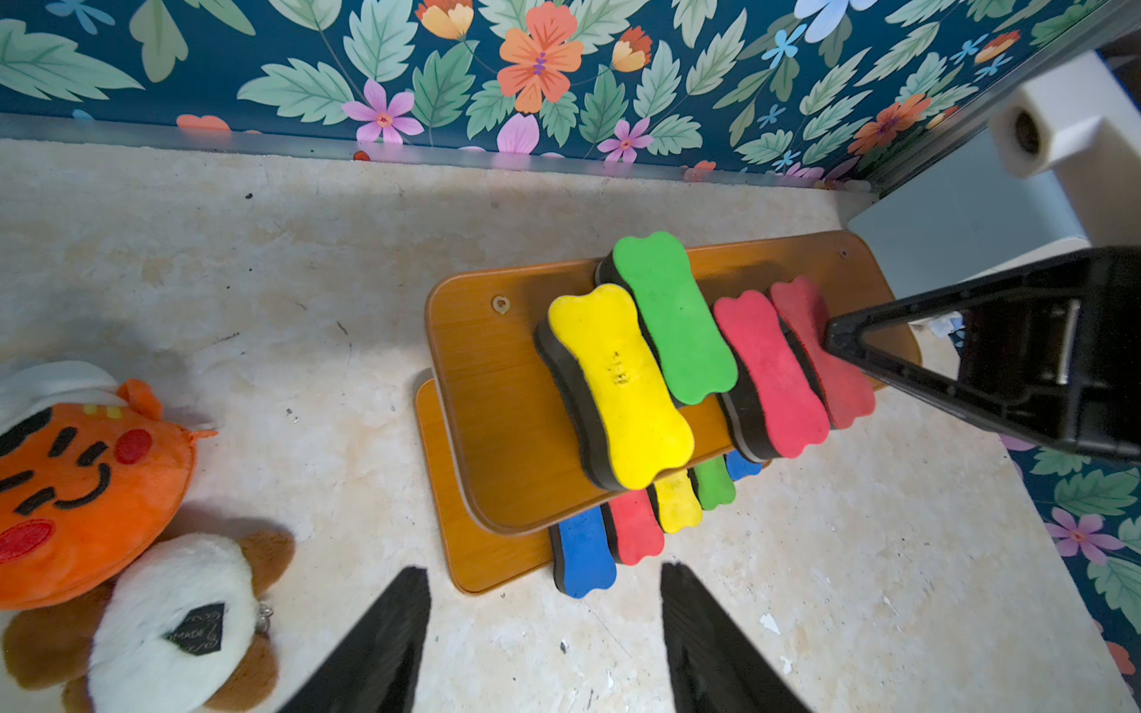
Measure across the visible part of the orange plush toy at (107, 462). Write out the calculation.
Actual size ≈ 9.3 cm
Edges: (107, 374), (107, 579)
Size in the image = 579 - 374 = 205 px
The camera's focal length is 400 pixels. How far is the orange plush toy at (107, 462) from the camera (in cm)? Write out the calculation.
Distance = focal length × actual size / size in the image = 400 × 9.3 / 205 = 18.1 cm
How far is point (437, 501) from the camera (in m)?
0.256
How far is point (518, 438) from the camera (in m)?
0.148
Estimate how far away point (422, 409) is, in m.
0.272
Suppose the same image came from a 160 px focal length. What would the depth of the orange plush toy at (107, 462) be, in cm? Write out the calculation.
Distance = focal length × actual size / size in the image = 160 × 9.3 / 205 = 7.3 cm
